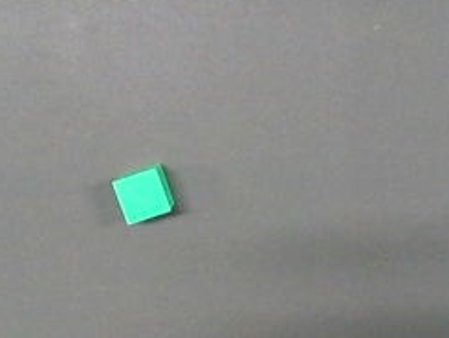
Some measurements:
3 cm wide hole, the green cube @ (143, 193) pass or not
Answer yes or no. No
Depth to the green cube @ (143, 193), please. Roughly 55.4 cm
